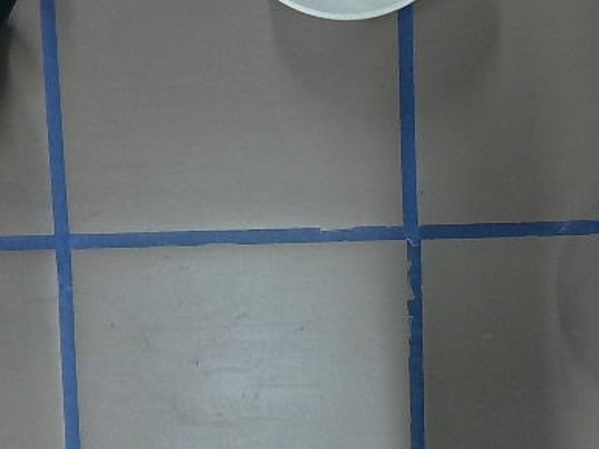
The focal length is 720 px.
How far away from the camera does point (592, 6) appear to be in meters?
0.466

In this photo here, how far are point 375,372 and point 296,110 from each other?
0.189 metres

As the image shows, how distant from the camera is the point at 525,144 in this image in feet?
1.564

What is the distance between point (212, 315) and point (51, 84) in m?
0.190

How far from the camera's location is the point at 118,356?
515 mm

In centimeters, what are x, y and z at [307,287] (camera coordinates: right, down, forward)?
(0.6, 4.3, 49.8)

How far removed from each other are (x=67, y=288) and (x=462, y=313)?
0.272 metres

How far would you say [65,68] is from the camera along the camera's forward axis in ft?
1.656

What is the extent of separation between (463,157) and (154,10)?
231 mm

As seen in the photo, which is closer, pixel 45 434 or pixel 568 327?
pixel 568 327

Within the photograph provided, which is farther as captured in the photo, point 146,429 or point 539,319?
point 146,429

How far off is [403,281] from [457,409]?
0.098 metres

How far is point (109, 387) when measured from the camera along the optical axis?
51.7 cm

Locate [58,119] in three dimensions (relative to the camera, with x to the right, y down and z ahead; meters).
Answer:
(-0.162, -0.071, 0.508)

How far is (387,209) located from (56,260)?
0.230m

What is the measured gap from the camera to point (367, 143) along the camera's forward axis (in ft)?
1.599

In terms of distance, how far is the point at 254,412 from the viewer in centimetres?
50.8

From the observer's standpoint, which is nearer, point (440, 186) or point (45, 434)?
point (440, 186)

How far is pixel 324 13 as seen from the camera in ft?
1.384

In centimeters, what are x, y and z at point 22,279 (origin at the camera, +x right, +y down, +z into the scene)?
(-18.9, 3.8, 51.7)

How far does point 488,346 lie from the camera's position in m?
0.488
